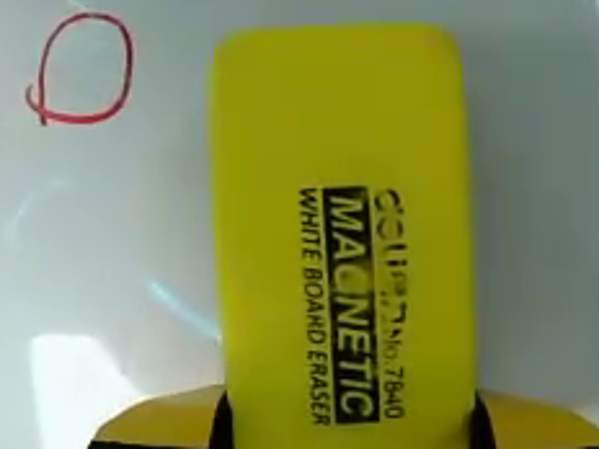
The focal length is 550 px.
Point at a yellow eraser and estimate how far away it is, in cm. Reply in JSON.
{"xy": [342, 163], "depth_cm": 9.4}
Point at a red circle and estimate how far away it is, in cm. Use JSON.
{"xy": [37, 91], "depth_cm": 13.3}
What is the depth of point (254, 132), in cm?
9.3
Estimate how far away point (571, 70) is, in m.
0.13
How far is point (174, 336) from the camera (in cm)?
12.3
